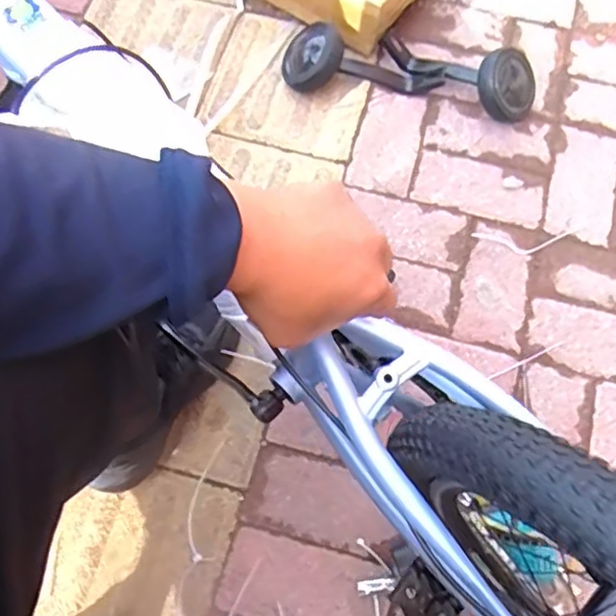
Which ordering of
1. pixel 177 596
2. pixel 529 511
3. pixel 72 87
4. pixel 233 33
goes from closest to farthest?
pixel 529 511
pixel 72 87
pixel 177 596
pixel 233 33

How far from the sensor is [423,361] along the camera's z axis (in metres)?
0.485

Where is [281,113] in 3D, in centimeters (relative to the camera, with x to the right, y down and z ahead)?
(-4.2, -31.3, 103.4)

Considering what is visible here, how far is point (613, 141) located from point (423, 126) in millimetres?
301

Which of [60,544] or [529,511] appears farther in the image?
[60,544]

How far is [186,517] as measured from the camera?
0.778m

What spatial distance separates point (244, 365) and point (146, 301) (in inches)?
19.89

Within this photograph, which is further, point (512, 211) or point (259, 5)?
point (259, 5)

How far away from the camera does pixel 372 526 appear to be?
77.8 centimetres

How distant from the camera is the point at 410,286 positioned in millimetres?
911

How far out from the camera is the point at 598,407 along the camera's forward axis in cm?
84.5

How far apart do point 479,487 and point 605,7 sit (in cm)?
105.6

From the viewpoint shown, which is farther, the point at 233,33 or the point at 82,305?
the point at 233,33

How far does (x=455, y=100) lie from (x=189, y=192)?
2.710 feet

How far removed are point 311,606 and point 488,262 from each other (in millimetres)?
520

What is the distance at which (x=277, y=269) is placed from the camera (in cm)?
35.7

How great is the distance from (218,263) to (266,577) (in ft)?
1.782

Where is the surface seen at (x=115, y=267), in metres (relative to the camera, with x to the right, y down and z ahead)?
(-0.094, -0.020, 0.314)

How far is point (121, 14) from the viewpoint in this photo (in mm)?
1159

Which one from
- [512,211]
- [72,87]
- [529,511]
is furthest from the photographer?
[512,211]

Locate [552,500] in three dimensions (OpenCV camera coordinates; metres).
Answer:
(0.136, 0.107, 0.357)

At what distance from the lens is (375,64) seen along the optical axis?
105.7 cm

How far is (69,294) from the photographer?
1.002 ft
